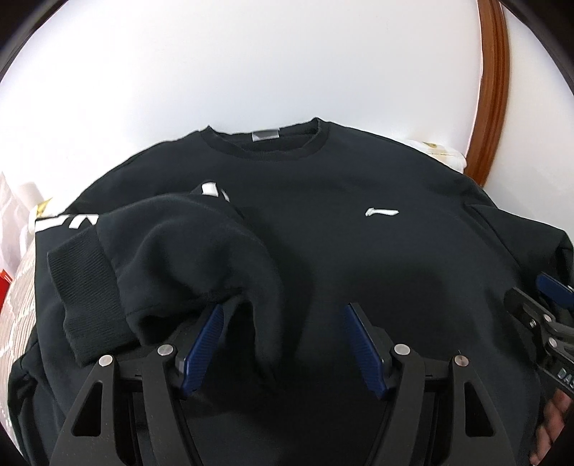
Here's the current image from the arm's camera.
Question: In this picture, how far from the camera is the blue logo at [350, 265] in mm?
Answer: Not in view

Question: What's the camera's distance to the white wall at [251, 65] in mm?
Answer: 228

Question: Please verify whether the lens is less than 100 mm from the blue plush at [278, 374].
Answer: No blue plush in this image

